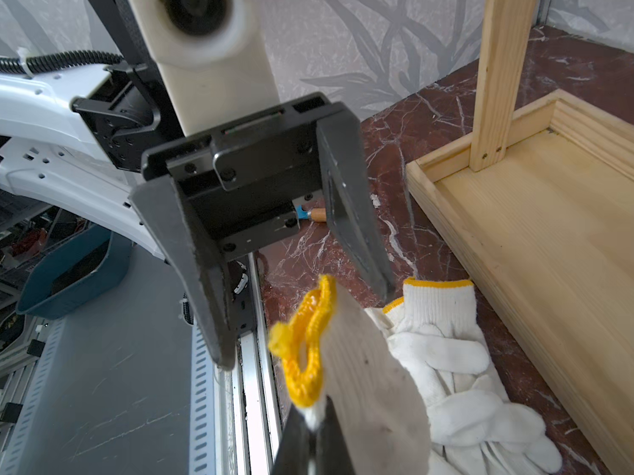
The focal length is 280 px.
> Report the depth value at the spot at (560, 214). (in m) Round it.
0.37 m.
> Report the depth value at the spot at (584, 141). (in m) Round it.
0.40 m.
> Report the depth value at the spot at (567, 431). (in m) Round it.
0.26 m.
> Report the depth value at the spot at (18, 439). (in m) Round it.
0.47 m.
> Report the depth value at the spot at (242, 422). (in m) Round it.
0.36 m.
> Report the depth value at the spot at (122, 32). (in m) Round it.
0.17 m.
